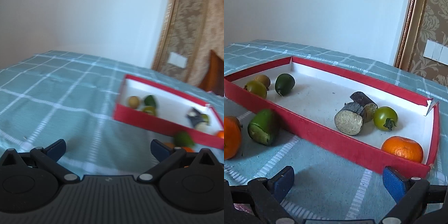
From where the picture was taken, the dark green fruit near column 284, row 83 is about 281 millimetres away.
Measured in 3D, the distance from the dark green fruit near column 284, row 83 to the red box near column 316, row 131 is 131 millimetres.
Of the two, the green tomato near column 385, row 118 and the red box near column 316, row 131, the farther is the green tomato.
The additional distance from the camera to the spot at pixel column 446, row 161, beyond the cut green fruit near column 263, row 127, is 35 millimetres.
Seen from the camera, the yellow-green fruit near column 257, row 88 lies at a depth of 240 millimetres.
The distance separating the cut green fruit near column 263, row 127 and the yellow-green fruit near column 257, row 88 is roughly 91 millimetres.
